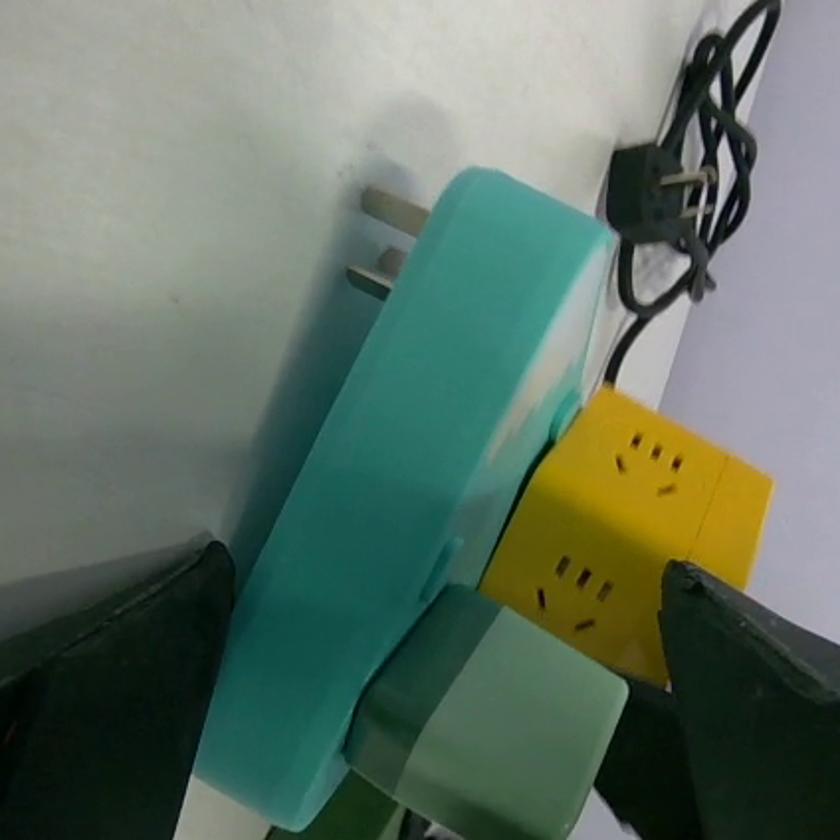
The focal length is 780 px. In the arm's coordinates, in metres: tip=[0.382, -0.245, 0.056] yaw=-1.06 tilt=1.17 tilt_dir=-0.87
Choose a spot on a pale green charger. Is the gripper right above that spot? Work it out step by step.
Pale green charger: at (490, 722)
Spot straight below the gripper: (433, 568)
Offset right in the image ≈ -0.014 m, ignoring height (the point only appears right of the landing spot because of the viewpoint)
Offset up in the image ≈ -0.022 m
Image right, in the arm's axes = (cos(yaw), sin(yaw)) = (cos(-1.06), sin(-1.06)) = (0.489, -0.872)
Image up, in the arm's axes = (-sin(yaw), cos(yaw)) = (0.872, 0.489)
Move = offset right × image right + offset up × image up = -0.014 × (0.489, -0.872) + (-0.022) × (0.872, 0.489) = (-0.026, 0.001) m
Target = tip + move = (0.382, -0.245) + (-0.026, 0.001) = (0.356, -0.244) m
Length of the move = √((-0.026)² + 0.001²) = 0.026 m
Lined up (within 0.02 m)? 0.026 ≥ 0.02, so no
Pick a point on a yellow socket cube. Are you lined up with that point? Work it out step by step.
Yellow socket cube: at (636, 525)
Spot straight below the gripper: (433, 568)
Offset right in the image ≈ 0.053 m
Offset up in the image ≈ -0.024 m, ignoring height (the point only appears above the landing spot because of the viewpoint)
Image right, in the arm's axes = (cos(yaw), sin(yaw)) = (cos(-1.06), sin(-1.06)) = (0.489, -0.872)
Image up, in the arm's axes = (-sin(yaw), cos(yaw)) = (0.872, 0.489)
Move = offset right × image right + offset up × image up = 0.053 × (0.489, -0.872) + (-0.024) × (0.872, 0.489) = (0.005, -0.058) m
Target = tip + move = (0.382, -0.245) + (0.005, -0.058) = (0.387, -0.303) m
Length of the move = √(0.005² + (-0.058)²) = 0.058 m
Lined up (within 0.02 m)? 0.058 ≥ 0.02, so no
